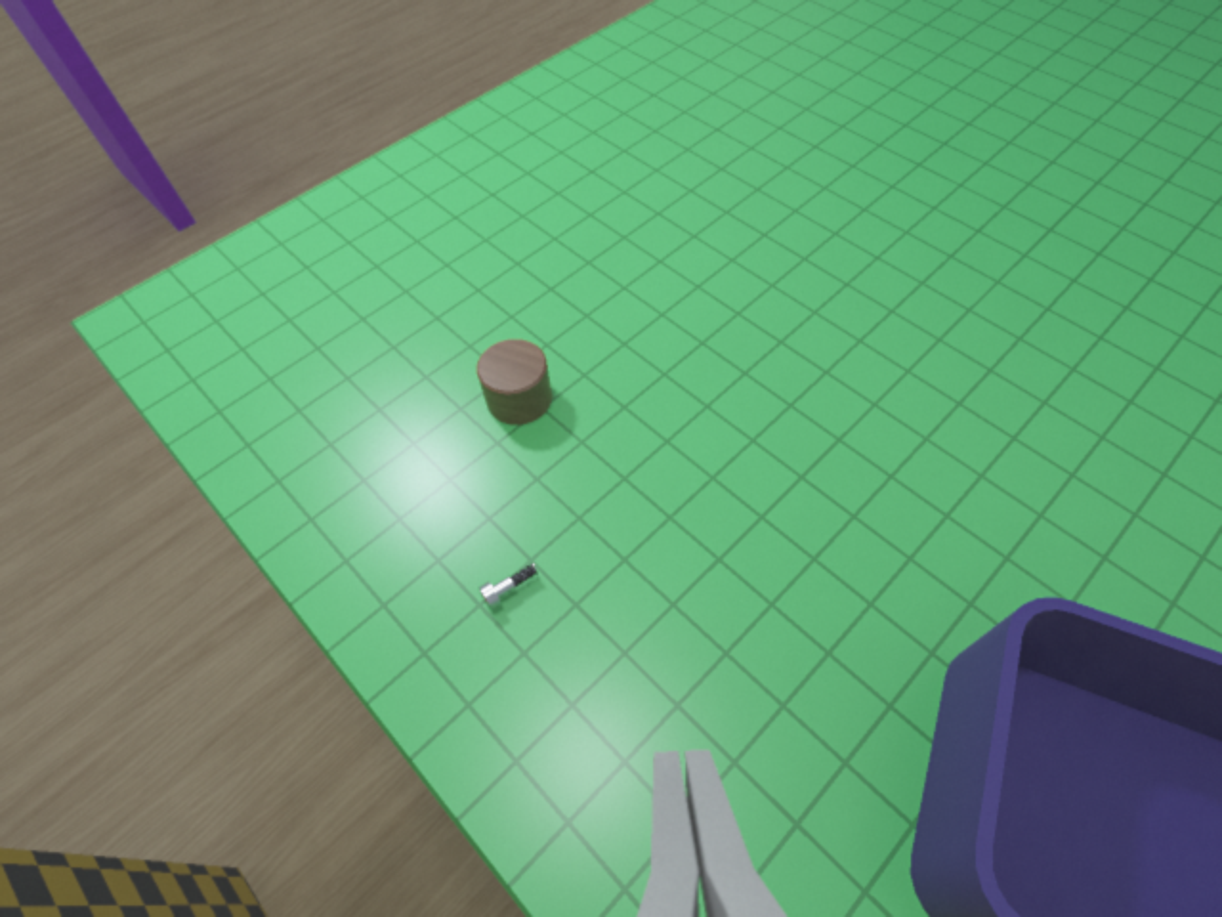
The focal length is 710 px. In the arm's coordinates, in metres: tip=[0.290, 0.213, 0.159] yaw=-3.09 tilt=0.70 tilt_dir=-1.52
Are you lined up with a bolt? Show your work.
Bolt: at (505, 585)
Going straight down, the gripper lands at: (658, 840)
Offset right in the image ~ -0.057 m
Offset up in the image ~ 0.094 m
Image right, in the arm's axes = (cos(yaw), sin(yaw)) = (cos(-3.09), sin(-3.09)) = (-0.999, -0.052)
Image up, in the arm's axes = (-sin(yaw), cos(yaw)) = (0.052, -0.999)
Move = offset right * image right + offset up * image up = -0.057 * (-0.999, -0.052) + 0.094 * (0.052, -0.999) = (0.062, -0.091) m
Target = tip + move = (0.290, 0.213) + (0.062, -0.091) = (0.352, 0.122) m
Length of the move = sqrt(0.062**2 + (-0.091)**2) = 0.110 m
Lined up (within 0.02 m)? 0.110 >= 0.02, so no
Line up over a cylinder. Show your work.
Cylinder: at (514, 381)
Going straight down, the gripper lands at: (658, 840)
Offset right in the image ~ -0.053 m
Offset up in the image ~ 0.186 m
Image right, in the arm's axes = (cos(yaw), sin(yaw)) = (cos(-3.09), sin(-3.09)) = (-0.999, -0.052)
Image up, in the arm's axes = (-sin(yaw), cos(yaw)) = (0.052, -0.999)
Move = offset right * image right + offset up * image up = -0.053 * (-0.999, -0.052) + 0.186 * (0.052, -0.999) = (0.063, -0.183) m
Target = tip + move = (0.290, 0.213) + (0.063, -0.183) = (0.353, 0.030) m
Length of the move = sqrt(0.063**2 + (-0.183)**2) = 0.194 m
Lined up already (within 0.02 m)? 0.194 >= 0.02, so no
